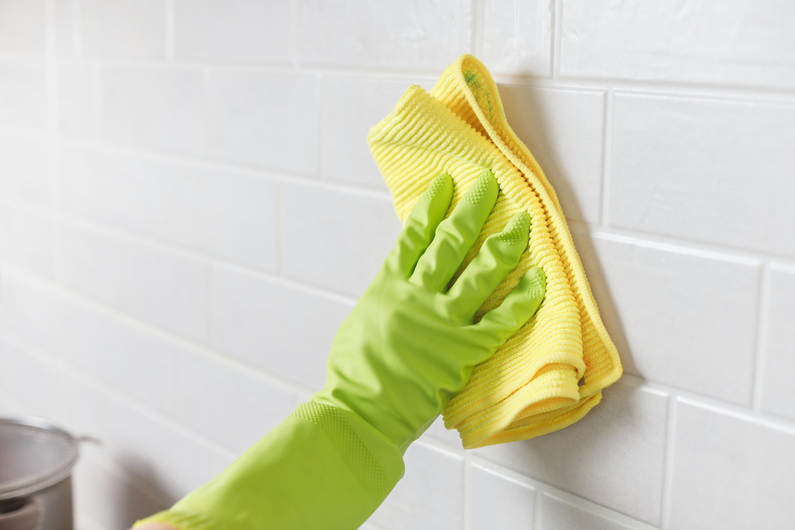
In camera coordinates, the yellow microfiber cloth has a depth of 79.9cm.
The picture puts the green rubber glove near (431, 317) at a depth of 81.1cm.
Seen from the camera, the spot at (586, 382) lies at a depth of 80.9cm.
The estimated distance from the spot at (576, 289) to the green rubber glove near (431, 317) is 10.3cm.
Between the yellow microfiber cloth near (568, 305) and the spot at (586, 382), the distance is 5.6cm.
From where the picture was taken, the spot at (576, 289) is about 81.1cm away.
